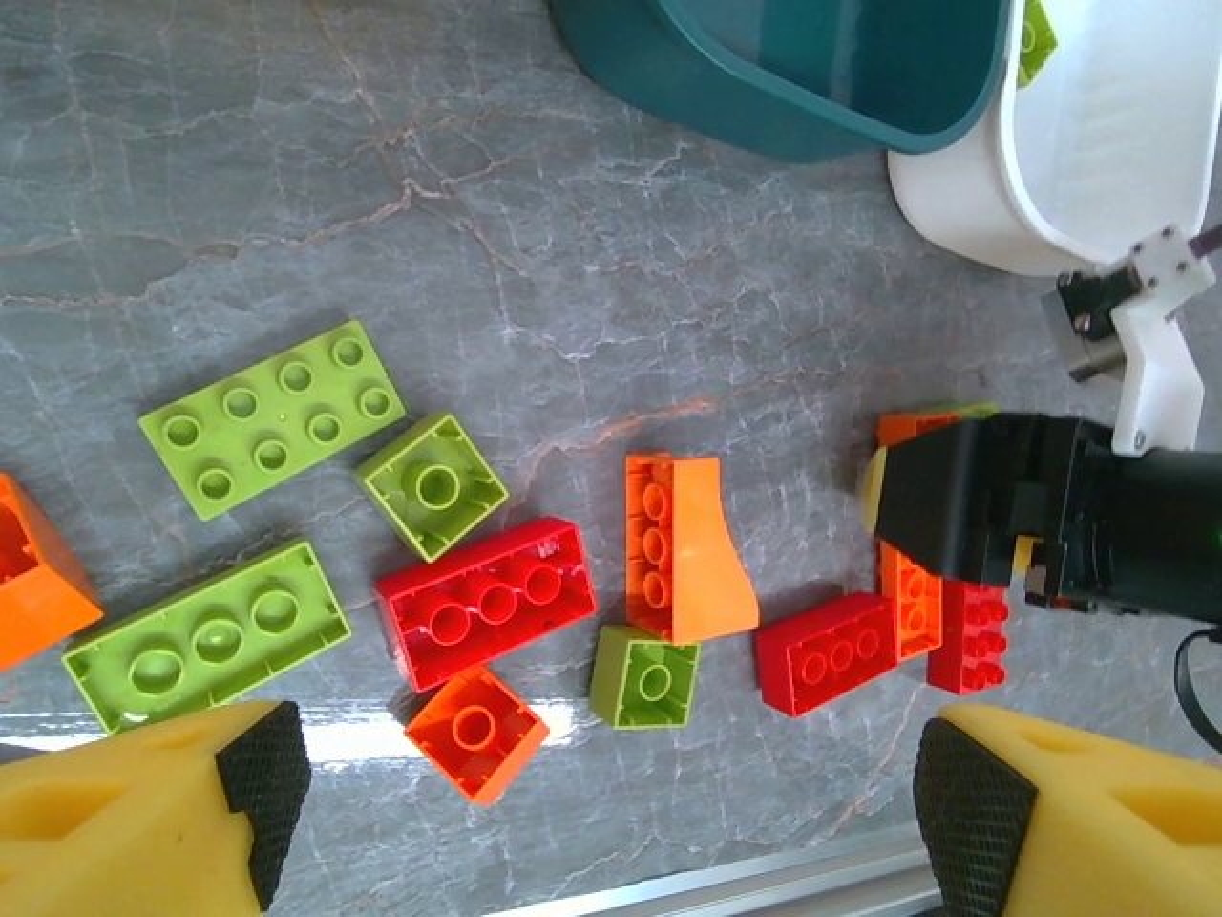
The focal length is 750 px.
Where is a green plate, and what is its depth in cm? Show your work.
Pixel: (272, 417)
Edge pixels: (168, 472), (379, 361)
Span in pixels = √((379 - 168)² + (472 - 361)²) = 238 px
Actual span ≈ 6.3 cm
Distance = focal length × actual span / span in pixels = 750 × 6.3 / 238 = 19.9 cm
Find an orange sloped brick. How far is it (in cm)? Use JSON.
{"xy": [682, 549], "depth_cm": 25.4}
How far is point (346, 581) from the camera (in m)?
0.23
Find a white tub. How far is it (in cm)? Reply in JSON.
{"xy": [1108, 153], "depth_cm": 38.3}
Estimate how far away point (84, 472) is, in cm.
19.4
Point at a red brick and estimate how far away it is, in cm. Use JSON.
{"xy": [487, 598], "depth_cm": 23.7}
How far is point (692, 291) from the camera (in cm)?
28.6
